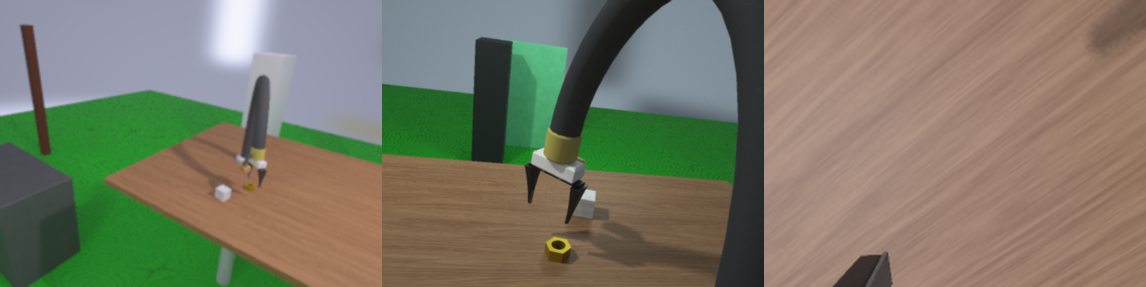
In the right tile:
(1) Could you estimate how far point column 1042, row 31 is from the camera? (Unit: centimetres) No need to be exact. Don't use digits.
Solution: twelve centimetres
(2) From point column 1019, row 218, how far is point column 789, row 80? (Unit: centimetres) No need to be exact. Don't use digits.
Solution: eight centimetres
(3) Depth estimate for point column 1019, row 218, please. (Unit: centimetres) No need to be exact. Don't use digits.
Solution: fifteen centimetres
(4) need distance point column 766, row 77 to point column 1042, row 31
(Unit: centimetres) No need to be exact. Don't use digits.
Solution: eight centimetres
(5) Range to point column 979, row 273? (Unit: centimetres) No need to be exact. Don't use digits.
Solution: sixteen centimetres
(6) Less than 30 centimetres between the lens and point column 789, row 80? (yes/no)
Solution: yes
